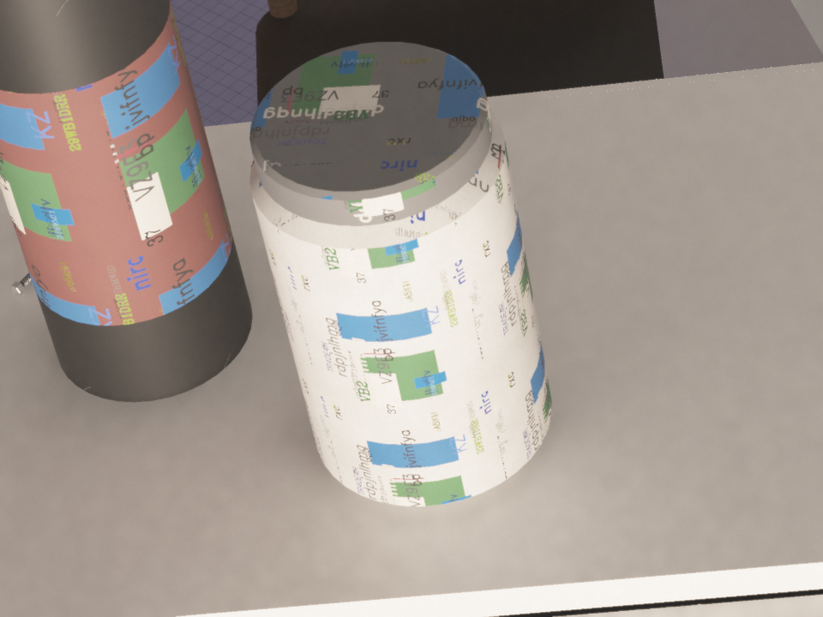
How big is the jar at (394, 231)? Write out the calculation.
Physical size ≈ 16.4 cm
Endpoints: (348, 46), (461, 499)
Size in pixels = √((461 - 348)² + (499 - 46)²) = 467 px
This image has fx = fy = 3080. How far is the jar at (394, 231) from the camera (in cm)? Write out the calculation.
Depth = focal length × physical size / size in pixels = 3080 × 16.4 / 467 = 108.2 cm
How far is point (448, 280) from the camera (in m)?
1.00
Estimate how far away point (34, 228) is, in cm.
109.1
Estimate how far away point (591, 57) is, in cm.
292.8
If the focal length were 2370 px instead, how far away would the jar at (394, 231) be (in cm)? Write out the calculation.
Depth = focal length × physical size / size in pixels = 2370 × 16.4 / 467 = 83.2 cm
